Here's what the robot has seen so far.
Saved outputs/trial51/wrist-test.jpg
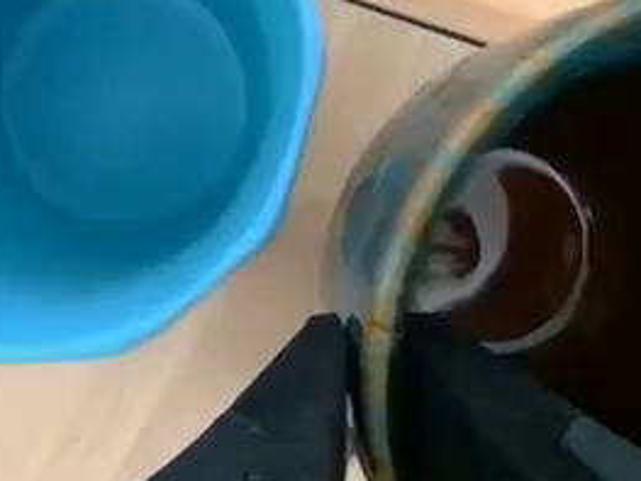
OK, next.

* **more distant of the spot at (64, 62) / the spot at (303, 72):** The spot at (64, 62).
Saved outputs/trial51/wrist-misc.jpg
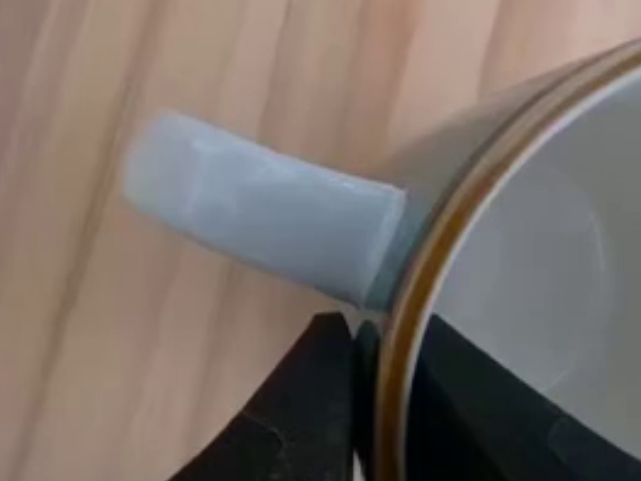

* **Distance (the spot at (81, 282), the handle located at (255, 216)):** 0.105 m.
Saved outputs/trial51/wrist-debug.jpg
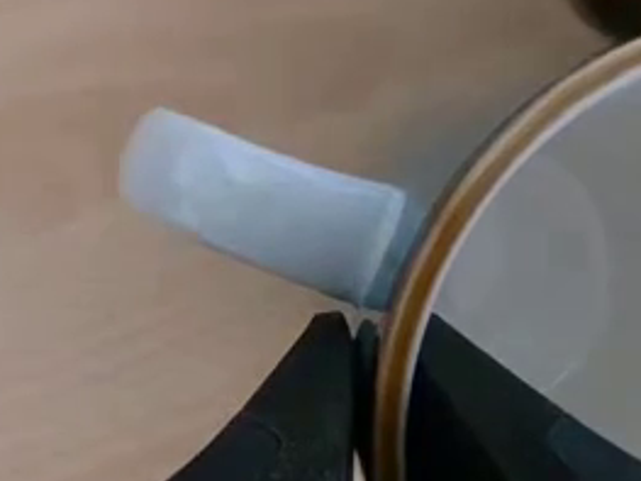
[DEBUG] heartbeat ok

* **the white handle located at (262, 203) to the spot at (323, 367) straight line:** 0.026 m.
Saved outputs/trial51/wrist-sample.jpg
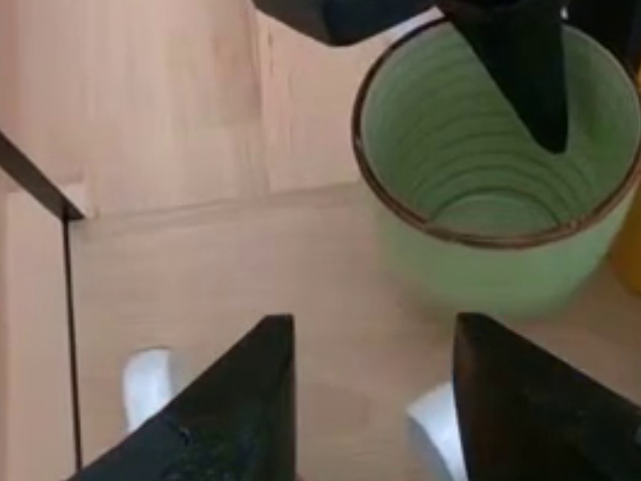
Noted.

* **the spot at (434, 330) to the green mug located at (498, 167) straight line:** 0.073 m.
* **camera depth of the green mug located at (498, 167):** 0.303 m.
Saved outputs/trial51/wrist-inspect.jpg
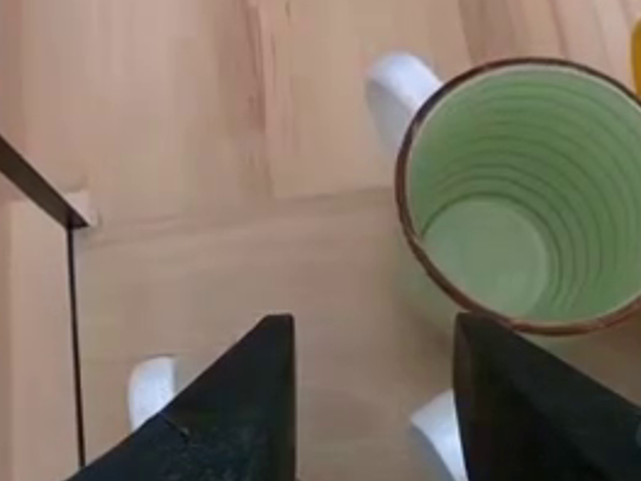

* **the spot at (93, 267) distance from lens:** 0.341 m.
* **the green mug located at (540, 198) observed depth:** 0.321 m.
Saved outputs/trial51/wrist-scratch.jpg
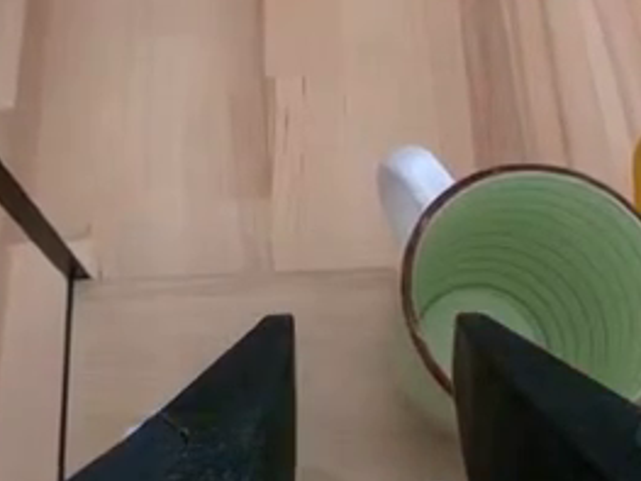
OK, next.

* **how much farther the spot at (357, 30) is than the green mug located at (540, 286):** 0.138 m.
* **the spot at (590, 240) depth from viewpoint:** 0.274 m.
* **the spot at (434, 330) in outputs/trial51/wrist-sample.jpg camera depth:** 0.330 m.
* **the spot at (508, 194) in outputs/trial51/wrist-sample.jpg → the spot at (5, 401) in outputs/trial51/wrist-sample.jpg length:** 0.244 m.
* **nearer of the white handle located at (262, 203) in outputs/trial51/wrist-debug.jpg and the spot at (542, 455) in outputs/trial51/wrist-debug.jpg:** The spot at (542, 455) in outputs/trial51/wrist-debug.jpg.
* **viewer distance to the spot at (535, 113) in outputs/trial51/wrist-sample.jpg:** 0.252 m.
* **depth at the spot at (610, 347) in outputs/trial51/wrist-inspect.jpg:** 0.330 m.
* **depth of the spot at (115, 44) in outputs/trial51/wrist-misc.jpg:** 0.195 m.
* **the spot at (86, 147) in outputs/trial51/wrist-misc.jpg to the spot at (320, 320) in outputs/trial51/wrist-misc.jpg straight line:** 0.112 m.
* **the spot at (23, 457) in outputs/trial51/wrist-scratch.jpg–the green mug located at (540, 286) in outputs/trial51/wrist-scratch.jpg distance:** 0.243 m.
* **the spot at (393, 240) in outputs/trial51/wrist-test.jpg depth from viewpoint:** 0.094 m.
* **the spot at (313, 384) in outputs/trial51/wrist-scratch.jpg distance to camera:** 0.339 m.
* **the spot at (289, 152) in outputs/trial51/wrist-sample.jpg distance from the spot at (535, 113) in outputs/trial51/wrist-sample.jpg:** 0.170 m.
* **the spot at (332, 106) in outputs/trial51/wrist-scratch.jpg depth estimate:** 0.436 m.
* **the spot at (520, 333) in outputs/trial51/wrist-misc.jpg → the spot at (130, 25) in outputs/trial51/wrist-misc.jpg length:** 0.119 m.
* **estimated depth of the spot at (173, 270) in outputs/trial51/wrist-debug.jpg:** 0.202 m.
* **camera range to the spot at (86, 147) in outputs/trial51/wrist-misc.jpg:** 0.194 m.
